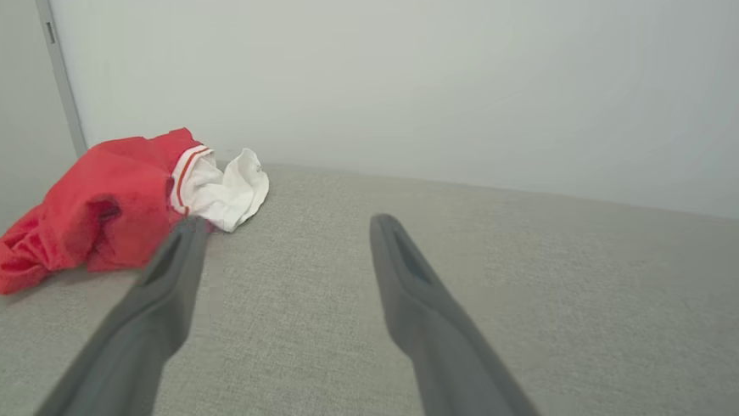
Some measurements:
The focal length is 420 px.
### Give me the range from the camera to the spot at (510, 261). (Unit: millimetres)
358 millimetres

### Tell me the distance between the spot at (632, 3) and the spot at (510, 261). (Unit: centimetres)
43.1 centimetres

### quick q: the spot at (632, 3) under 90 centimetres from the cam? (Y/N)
Y

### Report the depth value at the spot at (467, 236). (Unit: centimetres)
38.9 centimetres

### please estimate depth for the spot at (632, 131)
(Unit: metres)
0.641 metres

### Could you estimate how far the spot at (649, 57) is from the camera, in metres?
0.594 metres

